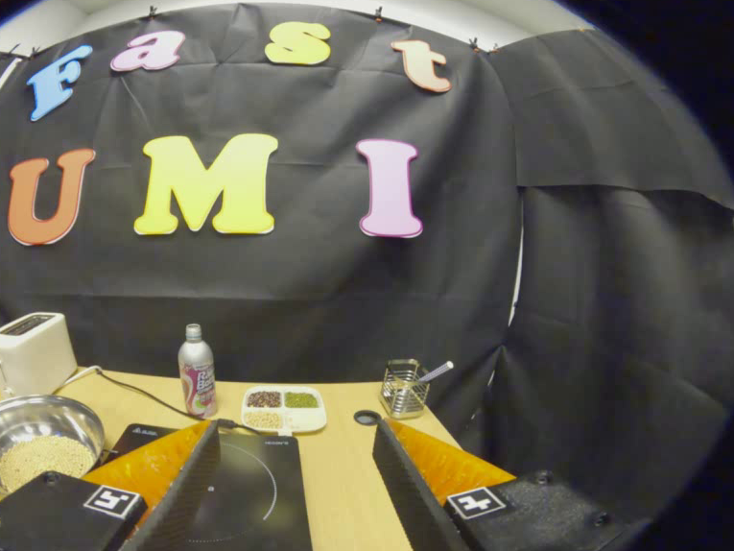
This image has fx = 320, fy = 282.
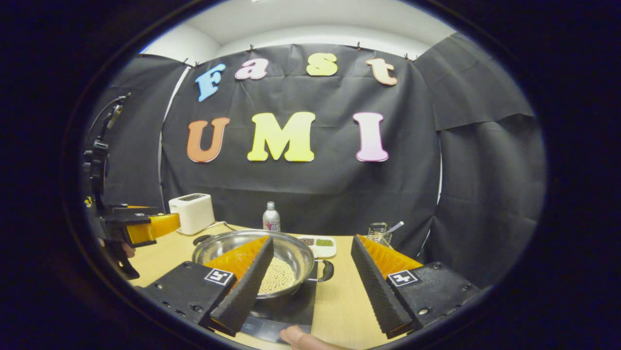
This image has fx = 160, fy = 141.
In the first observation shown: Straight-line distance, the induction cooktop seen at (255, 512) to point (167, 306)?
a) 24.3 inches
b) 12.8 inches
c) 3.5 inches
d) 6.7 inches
a
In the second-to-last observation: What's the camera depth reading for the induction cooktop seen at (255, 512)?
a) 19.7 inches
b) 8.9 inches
b
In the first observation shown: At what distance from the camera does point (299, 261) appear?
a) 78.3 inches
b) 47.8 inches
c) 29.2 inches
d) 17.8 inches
c
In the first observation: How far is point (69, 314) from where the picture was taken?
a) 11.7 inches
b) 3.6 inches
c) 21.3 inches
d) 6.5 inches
c
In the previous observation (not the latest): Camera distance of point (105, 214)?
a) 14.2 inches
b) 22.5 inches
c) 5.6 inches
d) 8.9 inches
b
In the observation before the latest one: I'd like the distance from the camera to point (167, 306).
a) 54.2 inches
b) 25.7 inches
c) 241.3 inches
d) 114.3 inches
b
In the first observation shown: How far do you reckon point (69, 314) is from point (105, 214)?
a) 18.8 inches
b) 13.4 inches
b
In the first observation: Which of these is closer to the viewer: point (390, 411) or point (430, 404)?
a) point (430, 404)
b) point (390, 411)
b
